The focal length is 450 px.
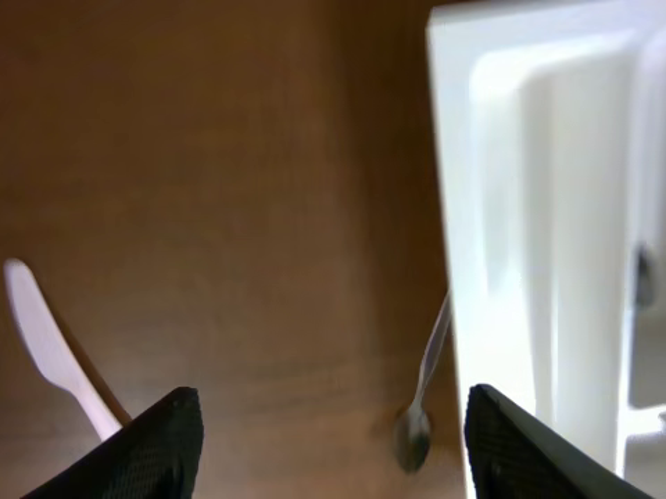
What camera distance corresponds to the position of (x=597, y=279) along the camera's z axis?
0.865ft

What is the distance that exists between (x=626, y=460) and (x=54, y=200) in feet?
1.338

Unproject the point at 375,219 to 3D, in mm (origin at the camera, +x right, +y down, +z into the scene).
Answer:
(24, -17, 257)

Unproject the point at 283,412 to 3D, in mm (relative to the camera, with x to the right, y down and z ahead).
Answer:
(-32, 105, 289)

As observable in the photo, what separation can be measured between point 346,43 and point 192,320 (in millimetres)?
175

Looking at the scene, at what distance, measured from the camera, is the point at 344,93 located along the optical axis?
234mm

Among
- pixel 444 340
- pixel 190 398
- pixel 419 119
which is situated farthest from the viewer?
pixel 444 340

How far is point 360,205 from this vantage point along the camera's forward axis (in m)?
0.253

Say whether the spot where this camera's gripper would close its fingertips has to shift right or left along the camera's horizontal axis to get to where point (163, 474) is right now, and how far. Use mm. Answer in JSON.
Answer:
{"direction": "left", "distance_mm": 29}

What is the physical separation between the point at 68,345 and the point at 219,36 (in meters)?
0.194

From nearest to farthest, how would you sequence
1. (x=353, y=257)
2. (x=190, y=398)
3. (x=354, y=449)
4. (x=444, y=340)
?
(x=190, y=398) < (x=353, y=257) < (x=444, y=340) < (x=354, y=449)

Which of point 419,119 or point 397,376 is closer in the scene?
point 419,119

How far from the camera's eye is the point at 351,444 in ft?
0.989

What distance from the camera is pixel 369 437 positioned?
0.989ft

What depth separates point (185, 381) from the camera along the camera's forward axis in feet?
0.903

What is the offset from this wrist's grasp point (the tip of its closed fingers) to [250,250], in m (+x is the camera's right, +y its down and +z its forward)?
(-0.047, -0.034, 0.160)

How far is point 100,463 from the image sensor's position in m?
0.062

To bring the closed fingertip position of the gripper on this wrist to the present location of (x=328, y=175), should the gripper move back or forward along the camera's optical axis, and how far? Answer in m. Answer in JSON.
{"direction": "forward", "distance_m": 0.151}

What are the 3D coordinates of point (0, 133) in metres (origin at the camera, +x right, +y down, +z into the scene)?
(-0.167, -0.058, 0.226)

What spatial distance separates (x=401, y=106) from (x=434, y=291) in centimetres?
11.0

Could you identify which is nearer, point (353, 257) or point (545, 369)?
point (353, 257)

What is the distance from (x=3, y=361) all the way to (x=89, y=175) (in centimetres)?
12.6

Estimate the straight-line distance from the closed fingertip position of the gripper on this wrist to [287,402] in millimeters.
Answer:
205

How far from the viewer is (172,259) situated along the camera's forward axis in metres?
0.253

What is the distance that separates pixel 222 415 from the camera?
0.285m

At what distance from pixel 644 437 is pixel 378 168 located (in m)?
0.274

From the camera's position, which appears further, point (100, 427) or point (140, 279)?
point (100, 427)
